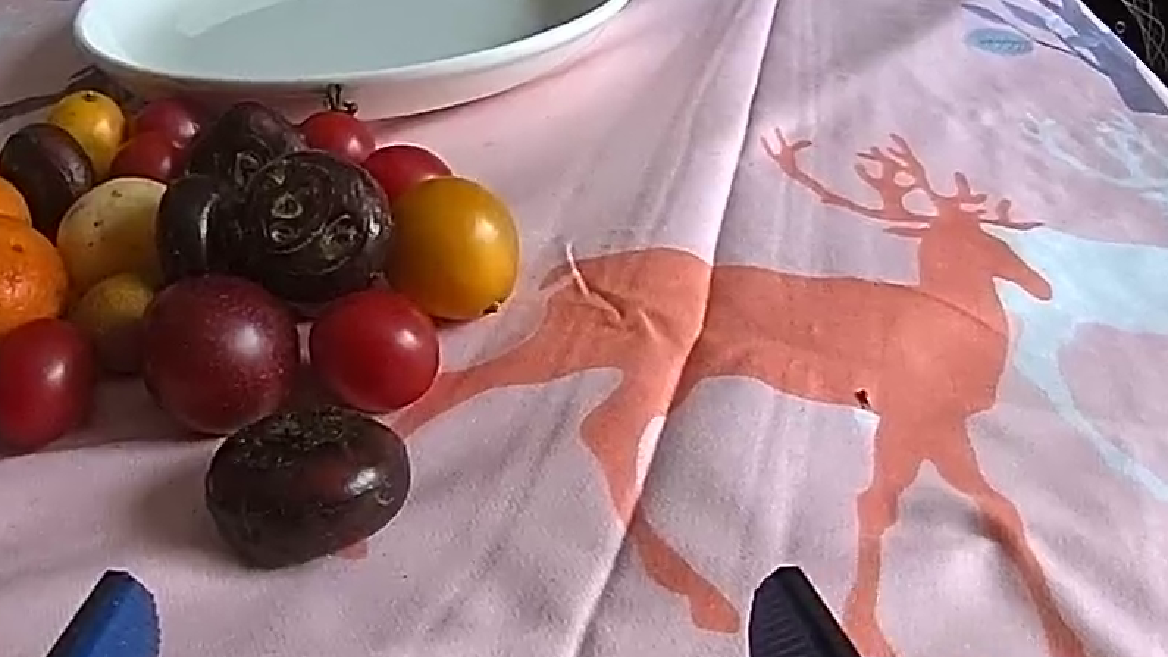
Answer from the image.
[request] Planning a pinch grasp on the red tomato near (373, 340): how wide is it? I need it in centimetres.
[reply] approximately 3.0 centimetres
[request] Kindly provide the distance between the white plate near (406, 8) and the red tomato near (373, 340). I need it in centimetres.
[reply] approximately 27.2 centimetres
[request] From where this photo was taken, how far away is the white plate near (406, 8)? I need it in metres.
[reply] approximately 0.428 metres
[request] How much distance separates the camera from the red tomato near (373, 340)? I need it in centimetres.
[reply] approximately 21.2 centimetres
